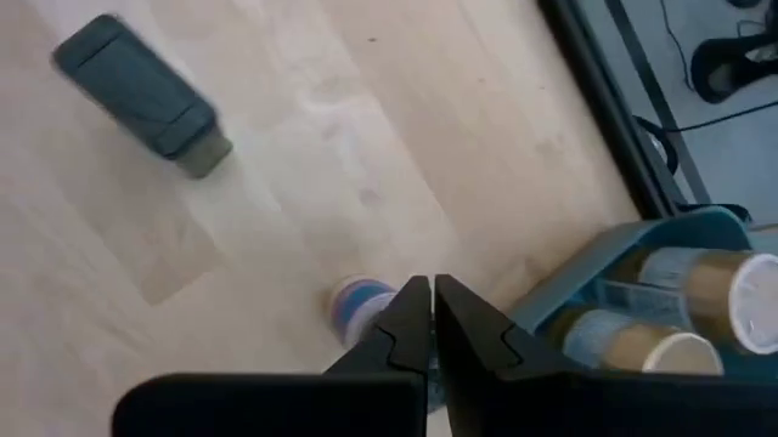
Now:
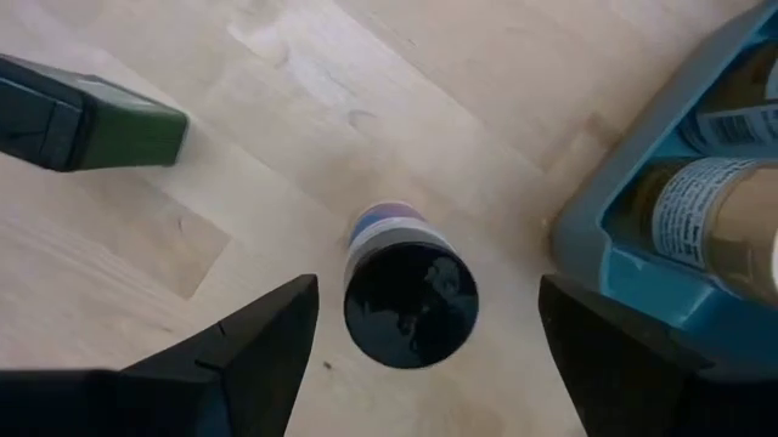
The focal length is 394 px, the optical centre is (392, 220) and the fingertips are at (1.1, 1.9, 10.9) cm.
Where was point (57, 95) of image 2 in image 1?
[194, 102]
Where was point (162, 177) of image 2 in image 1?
[186, 185]
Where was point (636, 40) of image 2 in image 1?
[563, 215]
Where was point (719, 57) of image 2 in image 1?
[616, 246]
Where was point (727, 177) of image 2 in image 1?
[617, 325]
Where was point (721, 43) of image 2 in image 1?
[616, 237]
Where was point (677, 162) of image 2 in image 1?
[584, 307]
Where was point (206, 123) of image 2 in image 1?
[245, 155]
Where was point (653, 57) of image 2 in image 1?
[572, 230]
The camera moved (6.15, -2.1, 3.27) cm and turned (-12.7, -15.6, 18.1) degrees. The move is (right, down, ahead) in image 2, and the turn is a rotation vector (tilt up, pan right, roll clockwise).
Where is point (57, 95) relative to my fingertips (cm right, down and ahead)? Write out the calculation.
In image 1: (194, 102)
Lens distortion: small
Corrected for the turn = (194, 102) rotated by (12.7, 15.6, -18.1) degrees = (266, 70)
Parallax in x = 266 − 57 = 209 px
Pixels from centre = 266 − 392 = -126 px
Depth = (focal length × move right − pixels from centre × move ahead) / parallax = (394 × 6.15 − (-126) × 3.27) / 209 = (2423.1 − (-412.02)) / 209 = 2835.12 / 209 = 13.6 cm
Right of the camera ≈ -11.7 cm
Down from the camera ≈ -4.4 cm
Offset = (right, down, depth) − fingertips = (-11.7, -4.4, 13.6) − (1.1, 1.9, 10.9) = (-12.8, -6.3, 2.7) cm
Between the fingers? no
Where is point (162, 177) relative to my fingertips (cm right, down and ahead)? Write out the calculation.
In image 1: (186, 185)
Lens distortion: small
Corrected for the turn = (186, 185) rotated by (12.7, 15.6, -18.1) degrees = (290, 149)
Parallax in x = 290 − 162 = 128 px
Pixels from centre = 290 − 392 = -102 px
Depth = (focal length × move right − pixels from centre × move ahead) / parallax = (394 × 6.15 − (-102) × 3.27) / 128 = (2423.1 − (-333.54)) / 128 = 2756.64 / 128 = 21.5 cm
Right of the camera ≈ -12.7 cm
Down from the camera ≈ -2.4 cm
Offset = (right, down, depth) − fingertips = (-12.7, -2.4, 21.5) − (1.1, 1.9, 10.9) = (-13.8, -4.3, 10.6) cm
Between the fingers? no
